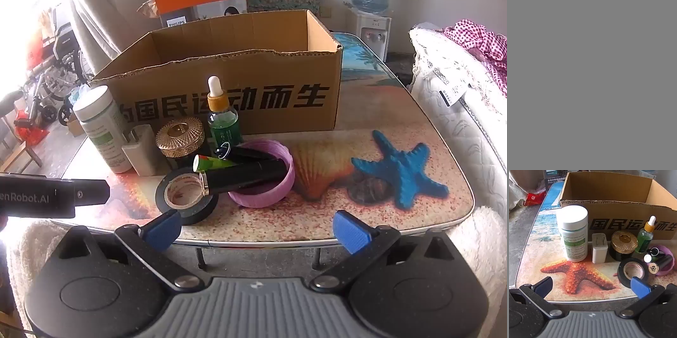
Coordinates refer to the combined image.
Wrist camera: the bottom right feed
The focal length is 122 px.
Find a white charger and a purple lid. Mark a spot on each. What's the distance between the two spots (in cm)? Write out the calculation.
White charger: at (599, 249), depth ~ 22.8 cm
Purple lid: at (672, 263), depth ~ 23.8 cm
Difference across the image ~ 17.7 cm
Depth difference = 23.8 - 22.8 = 1.0 cm
Straight-line distance = sqrt(difference across the image**2 + depth difference**2) = sqrt(17.7**2 + 1.0**2) = 17.7 cm
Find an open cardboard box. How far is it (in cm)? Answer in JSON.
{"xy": [623, 217], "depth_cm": 24.5}
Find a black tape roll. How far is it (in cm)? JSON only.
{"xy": [635, 271], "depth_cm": 25.3}
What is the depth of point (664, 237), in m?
0.310
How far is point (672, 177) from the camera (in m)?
1.431
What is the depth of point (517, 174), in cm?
92.2
